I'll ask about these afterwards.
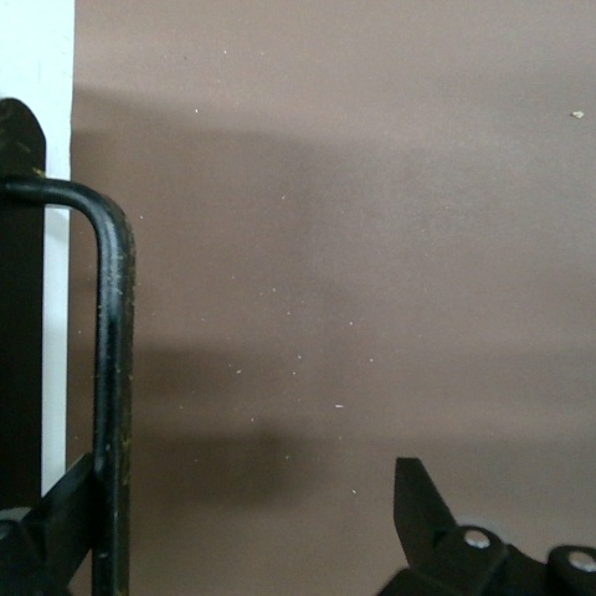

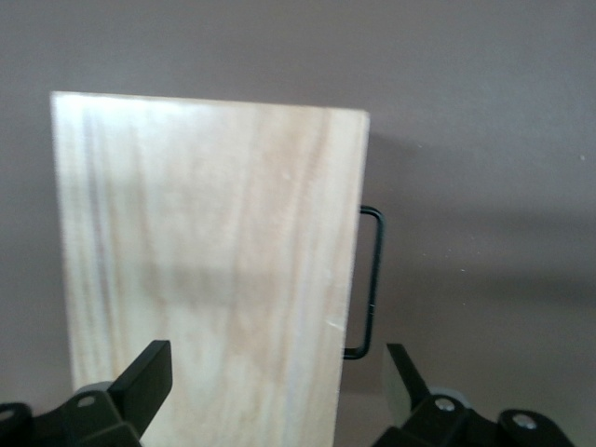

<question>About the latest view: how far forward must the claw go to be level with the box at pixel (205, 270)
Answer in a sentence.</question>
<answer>In the gripper's forward direction, the gap from the tips to the box at pixel (205, 270) measures 15.3 centimetres.</answer>
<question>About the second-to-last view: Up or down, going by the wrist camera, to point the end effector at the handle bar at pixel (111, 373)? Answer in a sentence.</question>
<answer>In the camera picture, the vertical way to aim at the handle bar at pixel (111, 373) is up.</answer>
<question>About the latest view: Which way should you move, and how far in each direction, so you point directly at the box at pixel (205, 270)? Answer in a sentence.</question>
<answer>To point right at the box at pixel (205, 270), I need to shift 7.4 centimetres to the left and 1.1 centimetres up.</answer>
